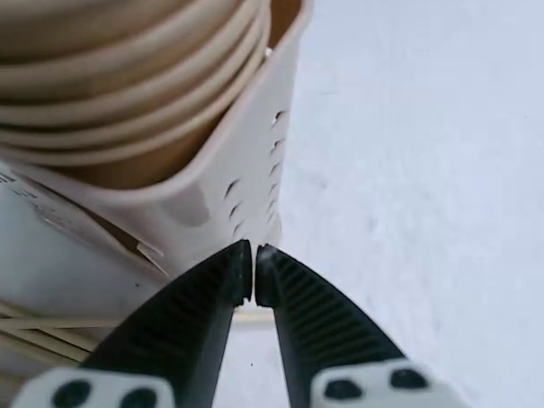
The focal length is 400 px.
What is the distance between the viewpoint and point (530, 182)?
25.4 centimetres

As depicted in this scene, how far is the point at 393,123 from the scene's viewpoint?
272mm

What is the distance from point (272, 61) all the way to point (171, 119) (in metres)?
0.03

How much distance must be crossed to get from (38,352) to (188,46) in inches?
8.17

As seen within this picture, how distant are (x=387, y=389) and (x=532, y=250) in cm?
20.7

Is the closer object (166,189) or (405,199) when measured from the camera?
(166,189)

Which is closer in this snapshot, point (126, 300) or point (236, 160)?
point (236, 160)

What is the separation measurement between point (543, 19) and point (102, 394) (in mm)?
385

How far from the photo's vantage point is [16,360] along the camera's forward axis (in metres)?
0.21

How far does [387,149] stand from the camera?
26.4 centimetres

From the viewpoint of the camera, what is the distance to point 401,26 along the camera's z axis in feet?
1.01

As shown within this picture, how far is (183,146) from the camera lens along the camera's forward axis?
82 millimetres

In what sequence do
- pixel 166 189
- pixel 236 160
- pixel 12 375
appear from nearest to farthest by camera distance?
pixel 166 189
pixel 236 160
pixel 12 375

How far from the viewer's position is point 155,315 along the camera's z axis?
0.10 metres

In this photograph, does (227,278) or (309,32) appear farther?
(309,32)

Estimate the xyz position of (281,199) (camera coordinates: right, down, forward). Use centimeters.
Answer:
(0.6, -0.2, 24.9)

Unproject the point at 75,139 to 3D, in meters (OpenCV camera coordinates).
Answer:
(-0.034, -0.011, 0.072)

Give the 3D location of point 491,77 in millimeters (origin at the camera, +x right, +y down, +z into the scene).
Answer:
(157, -90, 288)

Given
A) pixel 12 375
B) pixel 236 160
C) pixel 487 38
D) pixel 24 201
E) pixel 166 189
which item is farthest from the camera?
pixel 487 38

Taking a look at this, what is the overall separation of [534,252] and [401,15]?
0.20m

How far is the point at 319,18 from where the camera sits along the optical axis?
0.31 metres

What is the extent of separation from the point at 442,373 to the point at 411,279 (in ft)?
0.16

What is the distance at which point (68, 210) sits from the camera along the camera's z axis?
0.15 metres
